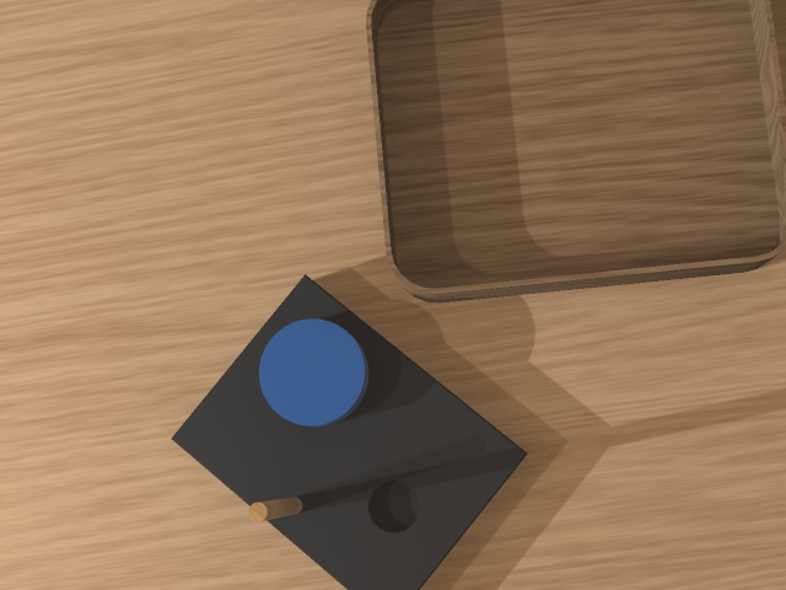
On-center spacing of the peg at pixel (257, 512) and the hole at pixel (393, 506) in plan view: 2.8 centimeters
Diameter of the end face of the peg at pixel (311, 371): 3.0 centimeters
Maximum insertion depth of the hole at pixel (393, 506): 0.5 centimeters
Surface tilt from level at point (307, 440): 0 degrees
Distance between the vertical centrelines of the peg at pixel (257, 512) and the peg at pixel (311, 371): 3.8 centimeters
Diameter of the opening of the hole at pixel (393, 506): 1.5 centimeters
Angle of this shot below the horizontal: 80 degrees
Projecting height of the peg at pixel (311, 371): 1.0 centimeters
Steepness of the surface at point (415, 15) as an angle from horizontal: 0 degrees
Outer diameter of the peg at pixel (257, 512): 0.5 centimeters
